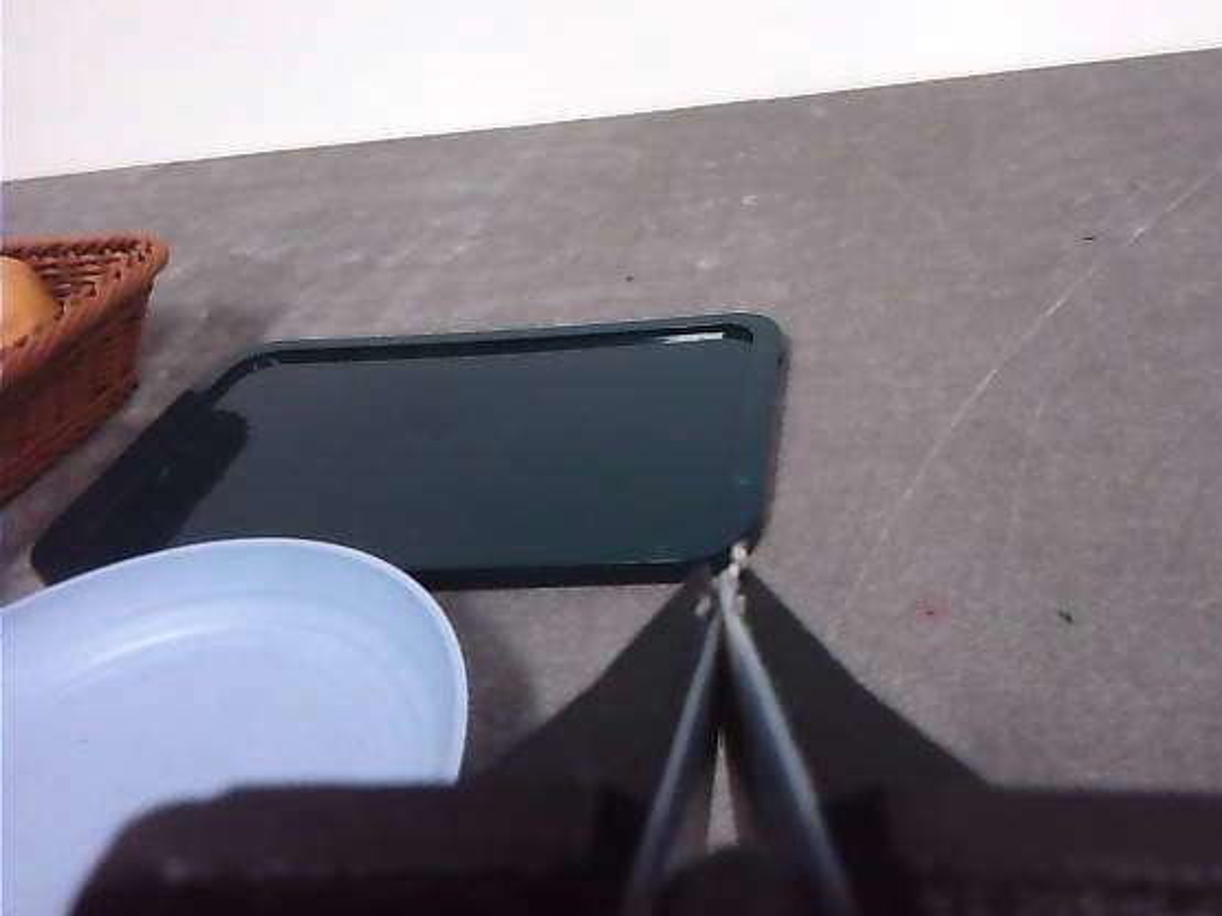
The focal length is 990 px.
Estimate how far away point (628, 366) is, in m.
0.427
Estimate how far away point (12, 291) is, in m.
0.431
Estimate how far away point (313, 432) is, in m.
0.417
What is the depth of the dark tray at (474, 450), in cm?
39.6
